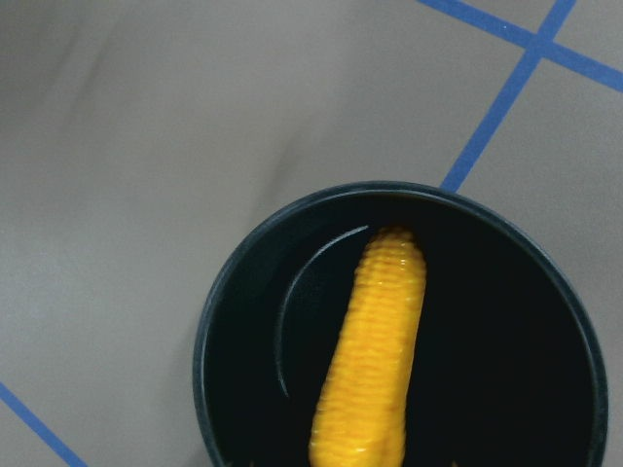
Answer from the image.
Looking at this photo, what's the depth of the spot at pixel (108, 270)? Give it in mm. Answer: 332 millimetres
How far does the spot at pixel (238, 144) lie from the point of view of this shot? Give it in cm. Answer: 30.9 centimetres
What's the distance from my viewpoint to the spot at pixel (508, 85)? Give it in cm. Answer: 26.4 centimetres
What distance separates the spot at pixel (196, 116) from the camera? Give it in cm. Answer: 31.9 centimetres
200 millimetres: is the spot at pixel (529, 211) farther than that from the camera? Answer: yes
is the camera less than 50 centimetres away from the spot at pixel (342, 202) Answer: yes
